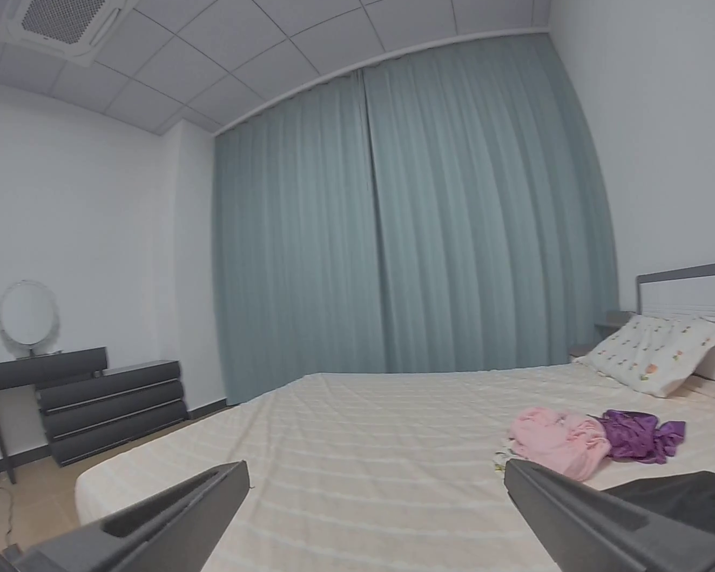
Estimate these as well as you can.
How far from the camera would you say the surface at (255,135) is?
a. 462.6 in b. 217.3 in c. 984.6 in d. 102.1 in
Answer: d
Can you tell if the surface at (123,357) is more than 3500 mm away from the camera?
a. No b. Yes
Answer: a
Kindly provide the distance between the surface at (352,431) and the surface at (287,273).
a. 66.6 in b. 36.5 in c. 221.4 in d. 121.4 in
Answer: a
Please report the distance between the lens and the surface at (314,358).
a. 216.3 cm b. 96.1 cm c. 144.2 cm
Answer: a
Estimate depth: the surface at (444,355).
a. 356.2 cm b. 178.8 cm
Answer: b
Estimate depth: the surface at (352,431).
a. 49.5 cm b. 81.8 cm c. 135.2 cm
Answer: b
